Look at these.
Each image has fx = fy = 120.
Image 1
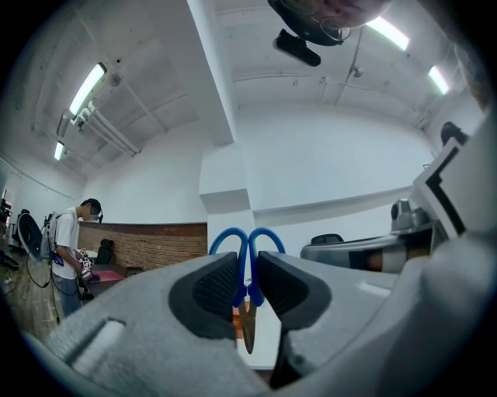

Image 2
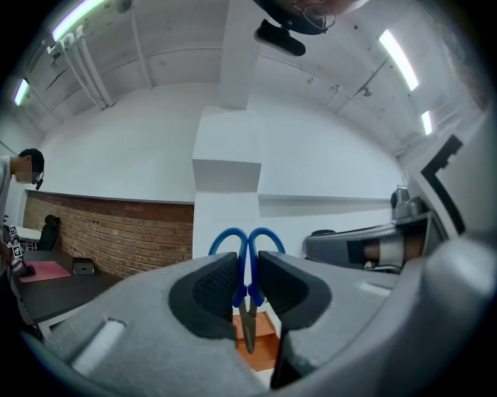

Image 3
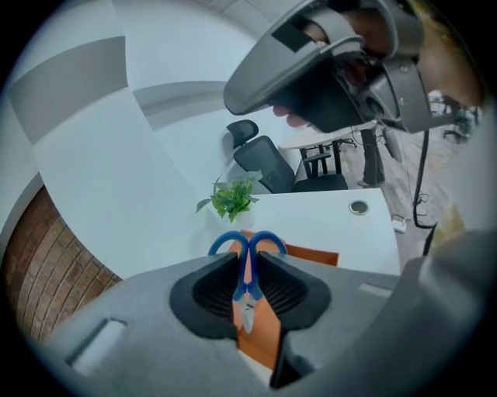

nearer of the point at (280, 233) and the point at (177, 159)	The point at (280, 233)
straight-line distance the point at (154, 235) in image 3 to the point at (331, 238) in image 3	0.539m
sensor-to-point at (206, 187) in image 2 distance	0.720m
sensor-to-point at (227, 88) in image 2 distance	0.647m
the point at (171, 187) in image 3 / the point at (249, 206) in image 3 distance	0.289m
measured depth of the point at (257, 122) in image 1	1.411m
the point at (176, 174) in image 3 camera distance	0.396m
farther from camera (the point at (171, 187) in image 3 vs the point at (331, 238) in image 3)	The point at (171, 187) in image 3
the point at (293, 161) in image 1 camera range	1.126m
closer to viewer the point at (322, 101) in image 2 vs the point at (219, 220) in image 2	The point at (219, 220) in image 2
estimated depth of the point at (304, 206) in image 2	1.034m
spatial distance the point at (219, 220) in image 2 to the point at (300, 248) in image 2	0.729m
